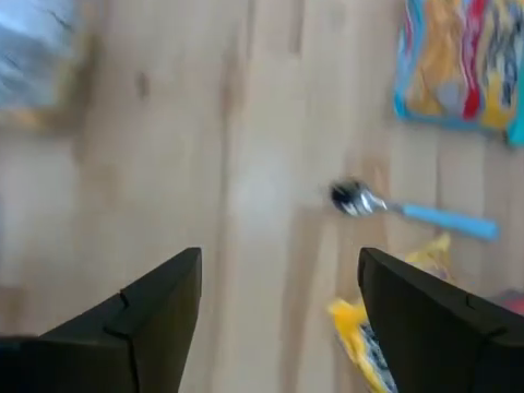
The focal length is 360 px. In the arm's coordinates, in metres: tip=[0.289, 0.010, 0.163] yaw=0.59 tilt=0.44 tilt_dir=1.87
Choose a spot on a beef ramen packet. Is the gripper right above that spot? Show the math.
Beef ramen packet: pixel (462, 76)
Going straight down, the gripper lands at: (235, 240)
Gap right in the picture: about 0.176 m
Gap up in the picture: about 0.126 m
Picture right, in the arm's axes = (cos(yaw), sin(yaw)) = (cos(0.59), sin(0.59)) = (0.831, 0.556)
Picture up, in the arm's axes = (-sin(yaw), cos(yaw)) = (-0.556, 0.831)
Move = gap right * picture right + gap up * picture up = 0.176 * (0.831, 0.556) + 0.126 * (-0.556, 0.831) = (0.076, 0.203) m
New position = tip + move = (0.289, 0.010) + (0.076, 0.203) = (0.365, 0.213) m
Distance to move = sqrt(0.076^2 + 0.203^2) = 0.217 m
Lined up (within 0.02 m)? 0.217 >= 0.02, so no
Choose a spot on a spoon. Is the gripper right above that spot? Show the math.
Spoon: pixel (358, 202)
Going straight down, the gripper lands at: (235, 240)
Gap right in the picture: about 0.102 m
Gap up in the picture: about 0.029 m
Picture right, in the arm's axes = (cos(yaw), sin(yaw)) = (cos(0.59), sin(0.59)) = (0.831, 0.556)
Picture up, in the arm's axes = (-sin(yaw), cos(yaw)) = (-0.556, 0.831)
Move = gap right * picture right + gap up * picture up = 0.102 * (0.831, 0.556) + 0.029 * (-0.556, 0.831) = (0.069, 0.081) m
New position = tip + move = (0.289, 0.010) + (0.069, 0.081) = (0.358, 0.091) m
Distance to move = sqrt(0.069^2 + 0.081^2) = 0.106 m
Lined up (within 0.02 m)? 0.106 >= 0.02, so no
